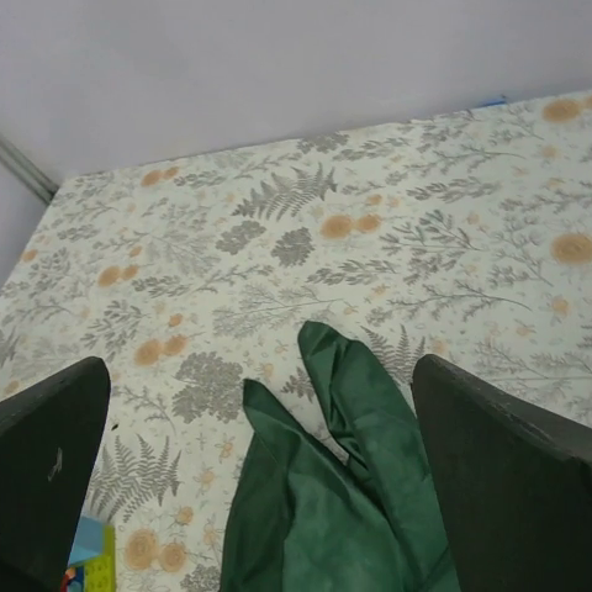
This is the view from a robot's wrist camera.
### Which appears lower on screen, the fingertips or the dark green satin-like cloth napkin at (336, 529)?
the dark green satin-like cloth napkin at (336, 529)

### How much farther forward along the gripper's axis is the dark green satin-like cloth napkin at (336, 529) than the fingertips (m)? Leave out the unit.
0.057

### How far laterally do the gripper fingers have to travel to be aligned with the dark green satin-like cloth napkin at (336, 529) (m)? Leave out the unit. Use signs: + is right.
+0.062

